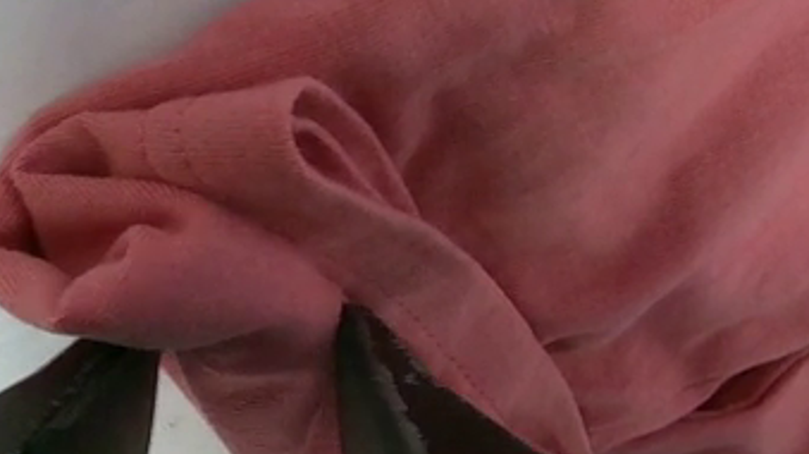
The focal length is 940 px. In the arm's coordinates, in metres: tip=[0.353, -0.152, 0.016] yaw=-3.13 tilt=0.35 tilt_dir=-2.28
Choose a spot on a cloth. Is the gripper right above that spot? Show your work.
Cloth: at (662, 125)
Going straight down, the gripper lands at: (243, 320)
Gap right in the picture ≈ 0.064 m
Gap up in the picture ≈ 0.030 m
Picture right, in the arm's axes = (cos(yaw), sin(yaw)) = (cos(-3.13), sin(-3.13)) = (-1.000, -0.012)
Picture up, in the arm's axes = (-sin(yaw), cos(yaw)) = (0.012, -1.000)
Move = gap right × picture right + gap up × picture up = 0.064 × (-1.000, -0.012) + 0.030 × (0.012, -1.000) = (-0.064, -0.031) m
Target = tip + move = (0.353, -0.152) + (-0.064, -0.031) = (0.289, -0.183) m
Length of the move = √((-0.064)² + (-0.031)²) = 0.071 m
Lined up (within 0.02 m)? 0.071 ≥ 0.02, so no
